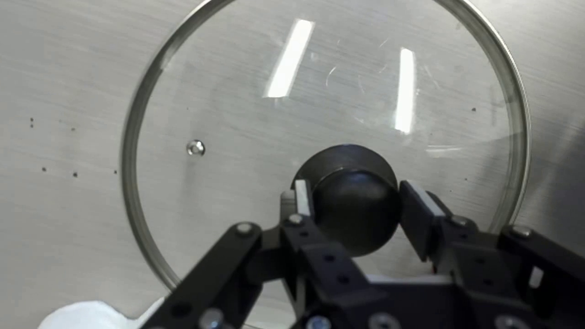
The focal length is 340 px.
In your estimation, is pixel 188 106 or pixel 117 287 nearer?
pixel 188 106

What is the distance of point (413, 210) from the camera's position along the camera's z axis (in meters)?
0.152

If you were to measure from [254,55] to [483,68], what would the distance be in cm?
21.0

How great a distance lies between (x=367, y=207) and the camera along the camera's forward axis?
155mm

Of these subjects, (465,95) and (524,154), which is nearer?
(524,154)

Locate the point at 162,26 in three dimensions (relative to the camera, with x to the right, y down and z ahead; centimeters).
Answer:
(-11.3, -11.9, 28.6)

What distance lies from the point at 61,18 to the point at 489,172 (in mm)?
420

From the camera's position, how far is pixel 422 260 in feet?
0.468

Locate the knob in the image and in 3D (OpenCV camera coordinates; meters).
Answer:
(358,221), at (0.030, 0.026, 0.156)

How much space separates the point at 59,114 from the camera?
11.96 inches

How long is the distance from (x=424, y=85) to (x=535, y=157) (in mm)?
144

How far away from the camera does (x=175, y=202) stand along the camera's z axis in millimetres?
342

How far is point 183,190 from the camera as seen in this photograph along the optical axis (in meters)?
0.338

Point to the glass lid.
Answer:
[320, 121]

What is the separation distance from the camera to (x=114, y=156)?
0.320 m

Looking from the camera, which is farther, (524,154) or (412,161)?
(412,161)

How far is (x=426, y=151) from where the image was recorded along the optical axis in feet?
1.093

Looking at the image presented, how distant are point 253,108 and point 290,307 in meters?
0.234

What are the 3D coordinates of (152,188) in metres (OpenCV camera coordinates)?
(-0.142, 0.023, 0.336)
